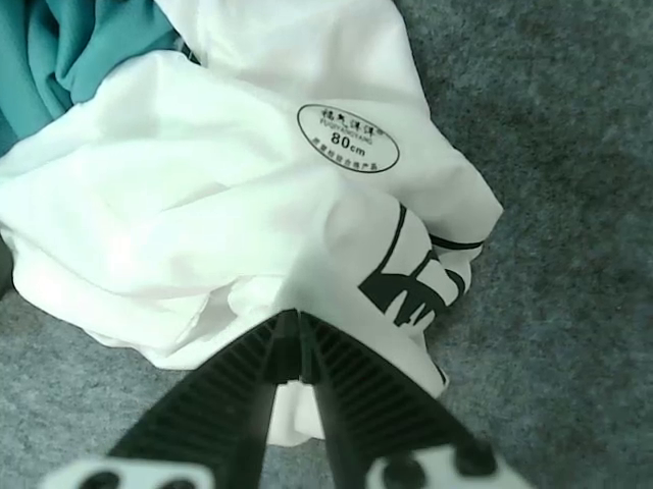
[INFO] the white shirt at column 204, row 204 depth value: 133 mm.
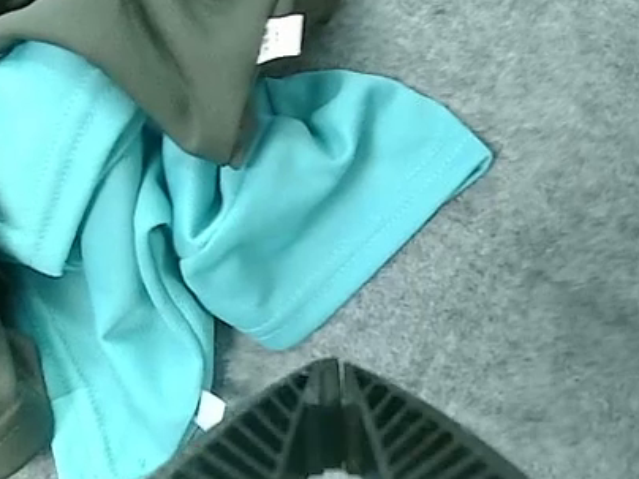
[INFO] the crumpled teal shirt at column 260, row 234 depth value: 242 mm.
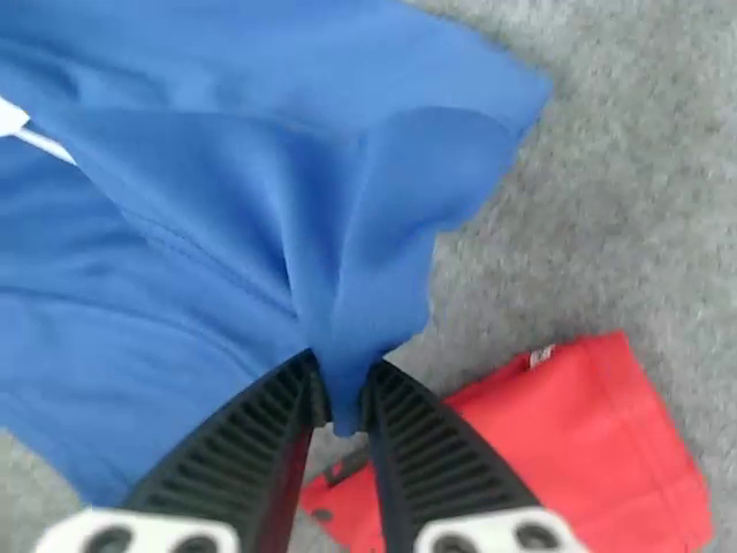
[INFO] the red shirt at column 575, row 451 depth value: 242 mm.
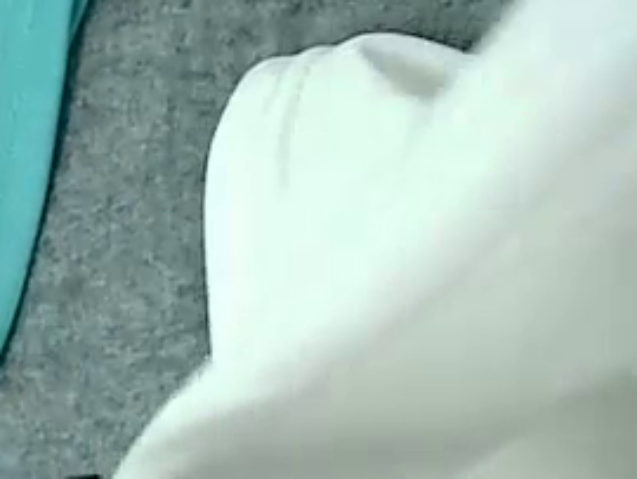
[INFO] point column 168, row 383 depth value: 197 mm.
